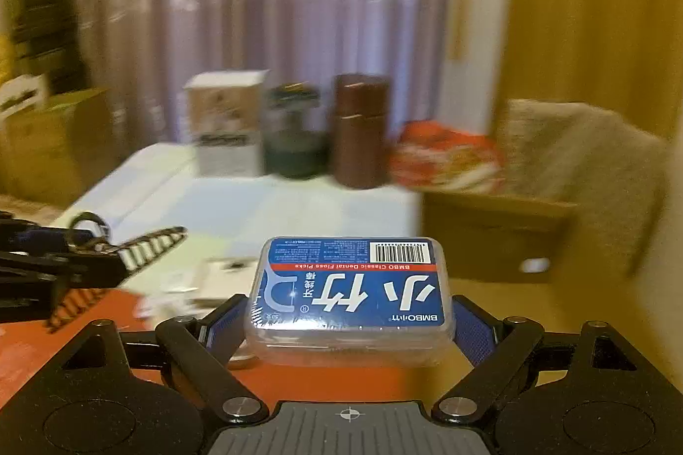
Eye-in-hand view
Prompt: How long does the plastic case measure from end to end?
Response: 69 mm, roughly.

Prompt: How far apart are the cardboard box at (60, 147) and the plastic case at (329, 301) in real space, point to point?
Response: My estimate is 1305 mm.

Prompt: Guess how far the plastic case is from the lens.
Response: Estimated at 122 mm.

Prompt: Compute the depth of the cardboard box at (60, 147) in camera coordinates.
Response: Approximately 960 mm.

